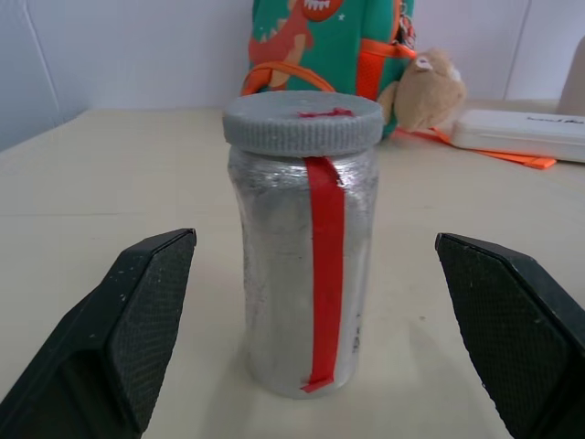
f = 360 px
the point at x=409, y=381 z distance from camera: 139 millimetres
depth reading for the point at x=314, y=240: 102 millimetres
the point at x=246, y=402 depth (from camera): 133 millimetres
